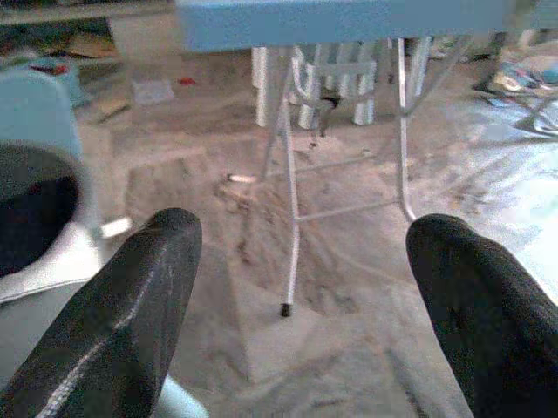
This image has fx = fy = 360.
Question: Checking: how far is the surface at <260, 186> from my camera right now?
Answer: 1256 millimeters

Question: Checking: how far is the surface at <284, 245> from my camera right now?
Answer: 1060 millimeters

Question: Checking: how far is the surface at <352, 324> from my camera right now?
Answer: 883 millimeters

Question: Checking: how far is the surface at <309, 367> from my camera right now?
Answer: 815 millimeters

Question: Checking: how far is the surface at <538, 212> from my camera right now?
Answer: 1177 millimeters

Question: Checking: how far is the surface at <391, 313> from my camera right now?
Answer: 903 millimeters

